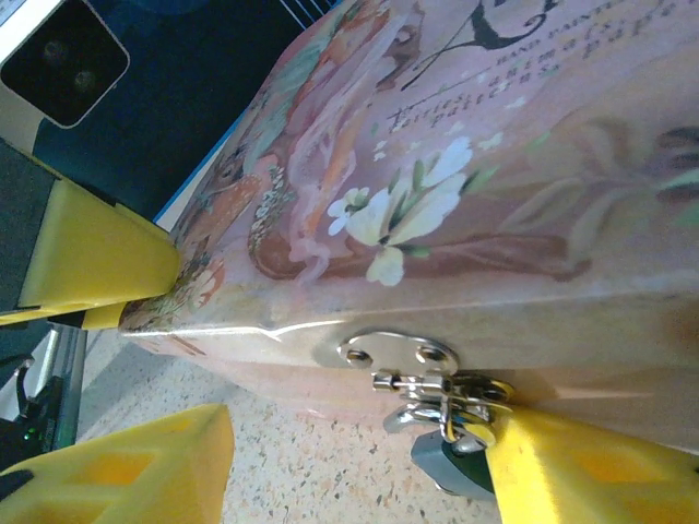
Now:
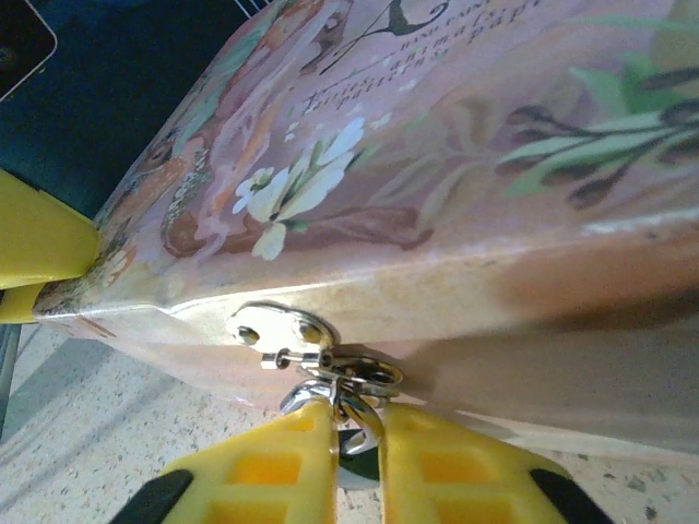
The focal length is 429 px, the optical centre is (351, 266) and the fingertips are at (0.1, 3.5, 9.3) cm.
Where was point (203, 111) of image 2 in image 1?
[271, 128]
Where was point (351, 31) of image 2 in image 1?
[428, 44]
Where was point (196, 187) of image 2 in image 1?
[278, 206]
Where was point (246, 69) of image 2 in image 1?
[311, 84]
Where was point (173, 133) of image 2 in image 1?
[241, 151]
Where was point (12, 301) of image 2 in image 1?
[97, 319]
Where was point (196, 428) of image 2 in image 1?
[263, 437]
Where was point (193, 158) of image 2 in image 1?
[269, 176]
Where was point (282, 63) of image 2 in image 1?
[353, 79]
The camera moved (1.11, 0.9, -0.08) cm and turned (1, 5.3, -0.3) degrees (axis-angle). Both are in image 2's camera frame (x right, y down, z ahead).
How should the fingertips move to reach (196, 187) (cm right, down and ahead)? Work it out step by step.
Same point in image 1: (278, 206)
Lens distortion: small
Corrected for the turn = (278, 206) rotated by (-1, -5.3, 0.3) degrees = (237, 212)
Disparity in x = 237 - 196 = 41 px
Pixels from centre = 237 - 351 = -114 px
Depth = (focal length * move right - pixels from centre * move ahead) / disparity = (429 * 1.11 - (-114) * (-0.08)) / 41 = (476.19 - 9.12) / 41 = 467.07 / 41 = 11.4 cm
Right of the camera = (x - centre x) * depth / focal length = (196 - 351) * 11.4 / 429 = -4.1 cm
Down from the camera = (y - centre y) * depth / focal length = (187 - 266) * 11.4 / 429 = -2.1 cm
From the fingertips = (right, down, depth) - fingertips = (-4.1, -2.1, 11.4) - (0.1, 3.5, 9.3) = (-4.2, -5.6, 2.1) cm
If I closed now, would that point be between the fingertips? no
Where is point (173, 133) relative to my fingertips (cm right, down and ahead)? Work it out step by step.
Same point in image 1: (241, 151)
Lens distortion: small
Corrected for the turn = (241, 151) rotated by (-1, -5.3, 0.3) degrees = (199, 155)
Disparity in x = 199 - 173 = 26 px
Pixels from centre = 199 - 351 = -152 px
Depth = (focal length * move right - pixels from centre * move ahead) / disparity = (429 * 1.11 - (-152) * (-0.08)) / 26 = (476.19 - 12.16) / 26 = 464.03 / 26 = 17.8 cm
Right of the camera = (x - centre x) * depth / focal length = (173 - 351) * 17.8 / 429 = -7.4 cm
Down from the camera = (y - centre y) * depth / focal length = (133 - 266) * 17.8 / 429 = -5.5 cm
From the fingertips = (right, down, depth) - fingertips = (-7.4, -5.5, 17.8) - (0.1, 3.5, 9.3) = (-7.5, -9.0, 8.5) cm
If I closed now, would that point be between the fingertips? no
